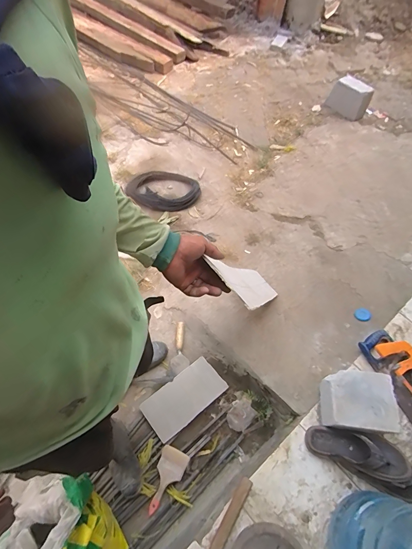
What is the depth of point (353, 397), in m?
0.95
